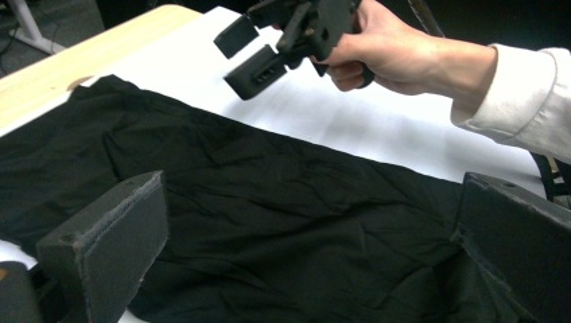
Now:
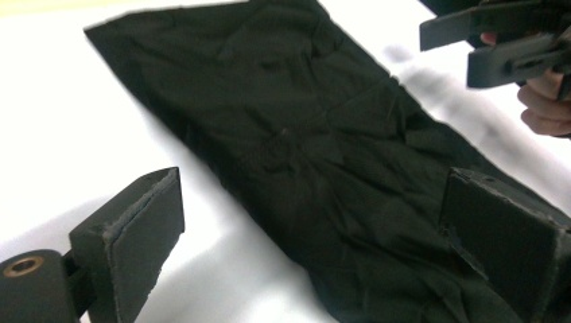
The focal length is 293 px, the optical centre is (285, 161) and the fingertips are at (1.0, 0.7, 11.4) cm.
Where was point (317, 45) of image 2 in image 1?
[129, 115]
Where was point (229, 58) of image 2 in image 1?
[48, 161]
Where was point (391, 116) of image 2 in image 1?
[196, 147]
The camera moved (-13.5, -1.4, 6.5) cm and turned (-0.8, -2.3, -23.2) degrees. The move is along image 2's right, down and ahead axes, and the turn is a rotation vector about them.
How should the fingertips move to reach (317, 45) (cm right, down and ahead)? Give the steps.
In image 1: (129, 115)
Lens distortion: small
Corrected for the turn = (129, 115) rotated by (0.8, 2.3, 23.2) degrees = (174, 57)
Shift in x = 174 - 317 = -143 px
Pixels from centre = 174 - 285 = -111 px
Depth = (focal length * move right - pixels from centre * move ahead) / shift = (293 * (-13.5) - (-111) * 6.5) / (-143) = (-3955.5 - (-721.5)) / (-143) = -3234 / (-143) = 22.6 cm
Right of the camera = (x - centre x) * depth / focal length = (317 - 285) * 22.6 / 293 = 2.5 cm
Down from the camera = (y - centre y) * depth / focal length = (45 - 161) * 22.6 / 293 = -8.9 cm
Offset = (right, down, depth) - fingertips = (2.5, -8.9, 22.6) - (1.0, 0.7, 11.4) = (1.5, -9.6, 11.2) cm
If I closed now, would that point be between the fingertips? no
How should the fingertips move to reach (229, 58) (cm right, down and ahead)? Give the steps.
In image 1: (48, 161)
Lens distortion: small
Corrected for the turn = (48, 161) rotated by (0.8, 2.3, 23.2) degrees = (85, 69)
Shift in x = 85 - 229 = -144 px
Pixels from centre = 85 - 285 = -200 px
Depth = (focal length * move right - pixels from centre * move ahead) / shift = (293 * (-13.5) - (-200) * 6.5) / (-144) = (-3955.5 - (-1300)) / (-144) = -2655.5 / (-144) = 18.4 cm
Right of the camera = (x - centre x) * depth / focal length = (229 - 285) * 18.4 / 293 = -3.5 cm
Down from the camera = (y - centre y) * depth / focal length = (58 - 161) * 18.4 / 293 = -6.5 cm
Offset = (right, down, depth) - fingertips = (-3.5, -6.5, 18.4) - (1.0, 0.7, 11.4) = (-4.5, -7.2, 7.0) cm
If I closed now, would that point be between the fingertips? no
